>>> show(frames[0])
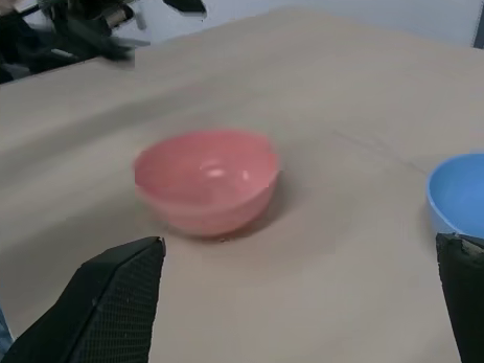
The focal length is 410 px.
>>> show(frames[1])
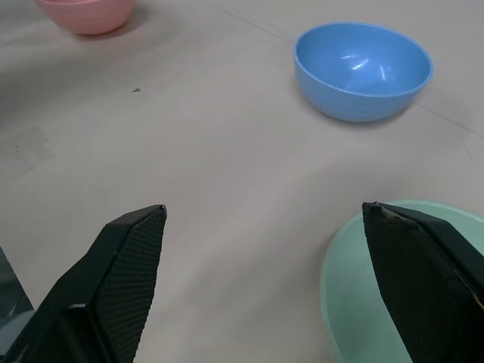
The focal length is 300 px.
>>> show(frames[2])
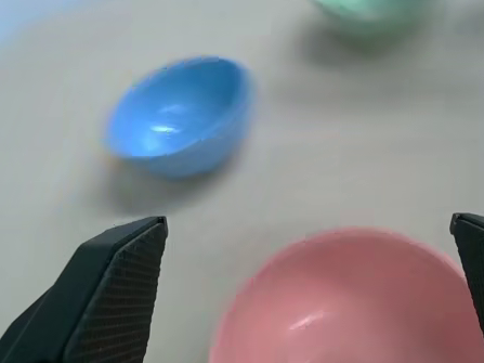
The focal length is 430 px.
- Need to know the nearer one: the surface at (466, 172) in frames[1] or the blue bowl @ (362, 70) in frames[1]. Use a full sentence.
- In the comparison between the surface at (466, 172) in frames[1] and the blue bowl @ (362, 70) in frames[1], the closer to the camera is the surface at (466, 172) in frames[1].
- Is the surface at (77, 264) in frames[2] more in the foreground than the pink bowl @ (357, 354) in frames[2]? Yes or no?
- yes
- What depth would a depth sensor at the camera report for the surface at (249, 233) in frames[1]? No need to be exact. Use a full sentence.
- From where the picture was taken, the surface at (249, 233) in frames[1] is about 23 cm away.
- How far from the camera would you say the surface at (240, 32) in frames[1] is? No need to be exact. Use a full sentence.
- The surface at (240, 32) in frames[1] is at a depth of 42 cm.
